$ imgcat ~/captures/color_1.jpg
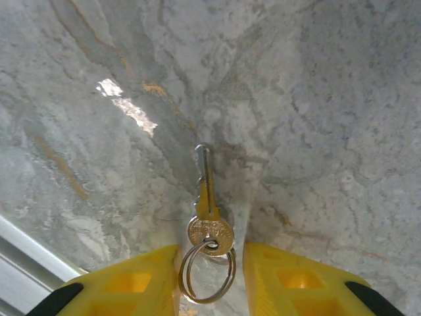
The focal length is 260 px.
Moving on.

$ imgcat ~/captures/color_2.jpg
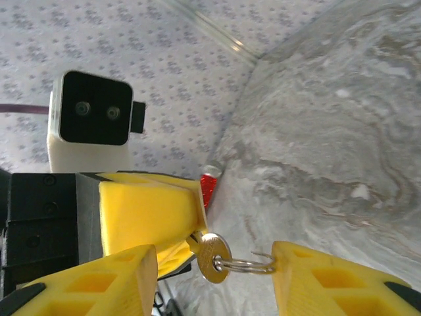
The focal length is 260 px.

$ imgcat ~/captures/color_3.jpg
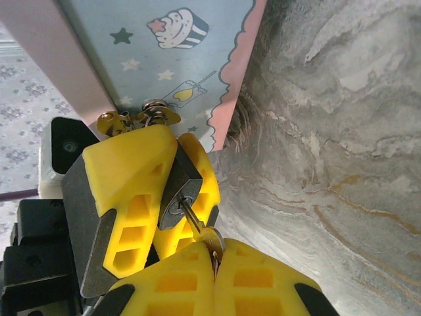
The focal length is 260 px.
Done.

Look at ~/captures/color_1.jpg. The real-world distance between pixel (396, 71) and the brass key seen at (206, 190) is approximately 2.5 inches.
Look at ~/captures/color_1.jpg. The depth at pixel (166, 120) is 3.0 inches.
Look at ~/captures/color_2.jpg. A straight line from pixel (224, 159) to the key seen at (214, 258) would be 23.9 inches long.
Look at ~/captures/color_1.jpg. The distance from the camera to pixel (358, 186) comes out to 3.2 inches.
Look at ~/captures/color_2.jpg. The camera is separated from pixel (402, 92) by 11.8 inches.
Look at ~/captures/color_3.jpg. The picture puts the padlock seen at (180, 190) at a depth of 4.1 inches.
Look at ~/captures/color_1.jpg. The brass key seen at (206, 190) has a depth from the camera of 3.3 inches.
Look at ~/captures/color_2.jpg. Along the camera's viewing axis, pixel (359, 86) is 14.6 inches out.
